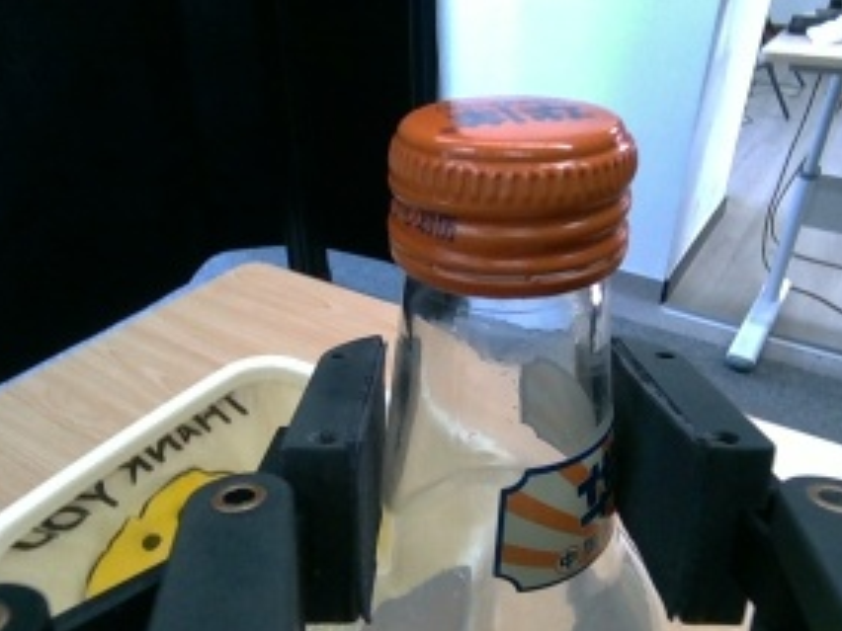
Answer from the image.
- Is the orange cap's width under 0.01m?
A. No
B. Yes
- A.
